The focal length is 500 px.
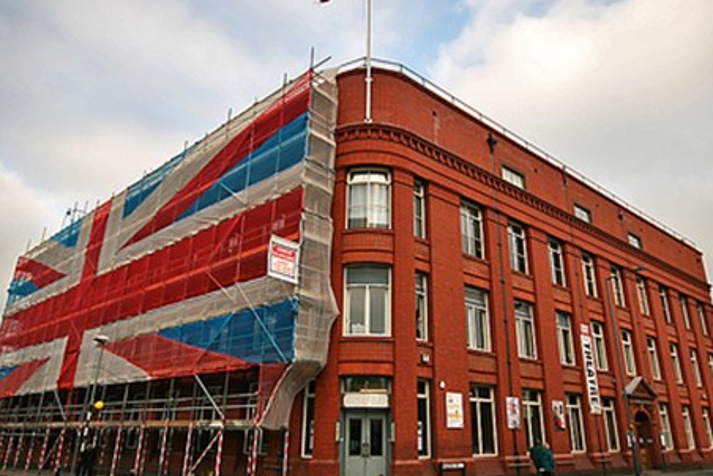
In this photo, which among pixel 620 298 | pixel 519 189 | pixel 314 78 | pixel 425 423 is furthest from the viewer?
pixel 620 298

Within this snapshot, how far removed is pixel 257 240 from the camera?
19023 millimetres

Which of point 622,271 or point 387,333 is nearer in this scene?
point 387,333

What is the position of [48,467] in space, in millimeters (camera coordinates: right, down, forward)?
(-17313, 12896, 27867)

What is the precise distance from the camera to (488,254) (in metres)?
22.2

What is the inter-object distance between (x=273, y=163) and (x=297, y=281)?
6.00m

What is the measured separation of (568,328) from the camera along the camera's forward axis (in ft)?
82.6

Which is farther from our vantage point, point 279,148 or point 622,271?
point 622,271

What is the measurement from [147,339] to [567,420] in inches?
756

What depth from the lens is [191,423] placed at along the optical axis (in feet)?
57.1

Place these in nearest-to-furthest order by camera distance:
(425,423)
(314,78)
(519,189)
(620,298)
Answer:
(425,423) < (314,78) < (519,189) < (620,298)

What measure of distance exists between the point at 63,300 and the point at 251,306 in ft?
67.1

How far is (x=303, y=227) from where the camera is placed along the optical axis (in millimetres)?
17663

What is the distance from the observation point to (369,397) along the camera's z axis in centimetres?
1638

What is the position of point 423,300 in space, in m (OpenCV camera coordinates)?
(2.58, 2.40, 19.15)

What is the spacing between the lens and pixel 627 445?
2478cm

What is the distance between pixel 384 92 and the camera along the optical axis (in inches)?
840

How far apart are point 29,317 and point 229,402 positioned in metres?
24.0

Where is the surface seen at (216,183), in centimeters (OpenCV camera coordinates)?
(-617, -238, 2257)

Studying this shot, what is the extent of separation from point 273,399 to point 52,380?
1870cm

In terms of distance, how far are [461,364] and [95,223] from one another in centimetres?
2500

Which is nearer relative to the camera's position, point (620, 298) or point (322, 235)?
point (322, 235)

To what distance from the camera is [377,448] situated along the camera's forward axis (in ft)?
53.4
